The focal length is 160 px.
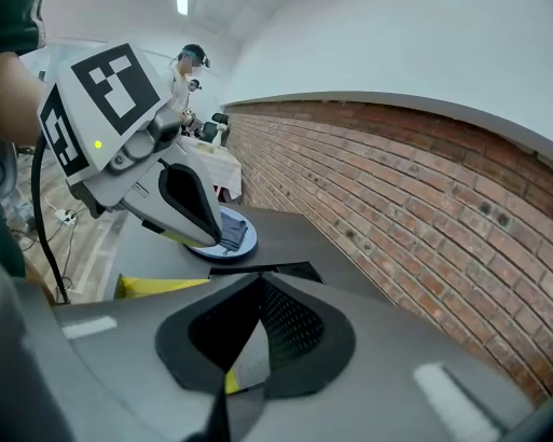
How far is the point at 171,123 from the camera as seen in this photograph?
0.100m

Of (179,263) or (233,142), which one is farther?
(233,142)

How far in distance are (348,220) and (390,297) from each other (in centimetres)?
36.5

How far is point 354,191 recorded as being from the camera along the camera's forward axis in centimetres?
71.7

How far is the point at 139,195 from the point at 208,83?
412.1cm

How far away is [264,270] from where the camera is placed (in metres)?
0.364

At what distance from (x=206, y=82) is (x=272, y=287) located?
13.796 ft

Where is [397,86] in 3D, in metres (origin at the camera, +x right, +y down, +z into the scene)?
(0.457, -0.466, 0.404)

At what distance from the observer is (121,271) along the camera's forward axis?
24.9cm

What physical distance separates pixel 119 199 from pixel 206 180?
0.093 meters

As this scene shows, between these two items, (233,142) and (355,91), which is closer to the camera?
(355,91)

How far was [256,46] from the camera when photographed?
1.673 metres

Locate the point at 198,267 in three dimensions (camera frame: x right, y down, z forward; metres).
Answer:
(-0.181, 0.115, 0.364)

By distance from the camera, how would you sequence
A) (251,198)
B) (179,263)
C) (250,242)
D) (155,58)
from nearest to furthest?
(179,263) < (250,242) < (251,198) < (155,58)

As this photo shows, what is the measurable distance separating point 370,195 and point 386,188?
0.250ft

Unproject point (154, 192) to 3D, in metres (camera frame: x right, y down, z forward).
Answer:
(-0.101, -0.021, 0.114)

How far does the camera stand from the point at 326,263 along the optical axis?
0.617 m

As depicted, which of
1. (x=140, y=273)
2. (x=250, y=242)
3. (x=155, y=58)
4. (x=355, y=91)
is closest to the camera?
(x=140, y=273)

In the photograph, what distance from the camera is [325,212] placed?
2.778 ft

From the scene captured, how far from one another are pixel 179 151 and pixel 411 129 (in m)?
0.779

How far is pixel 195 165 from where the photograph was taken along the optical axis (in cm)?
15.6

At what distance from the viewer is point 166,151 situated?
0.412ft

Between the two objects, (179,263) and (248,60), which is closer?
(179,263)
